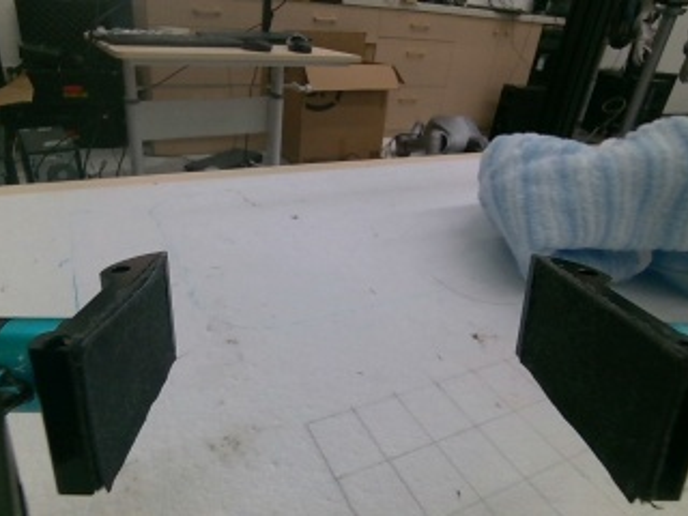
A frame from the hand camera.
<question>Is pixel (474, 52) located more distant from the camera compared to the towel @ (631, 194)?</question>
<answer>yes</answer>
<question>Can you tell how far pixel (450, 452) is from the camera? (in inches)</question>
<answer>roughly 6.6in</answer>
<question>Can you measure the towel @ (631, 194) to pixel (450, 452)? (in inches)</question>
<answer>roughly 7.2in</answer>
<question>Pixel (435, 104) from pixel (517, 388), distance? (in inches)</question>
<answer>roughly 121.4in</answer>
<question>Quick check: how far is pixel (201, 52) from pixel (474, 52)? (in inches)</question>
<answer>roughly 85.8in</answer>
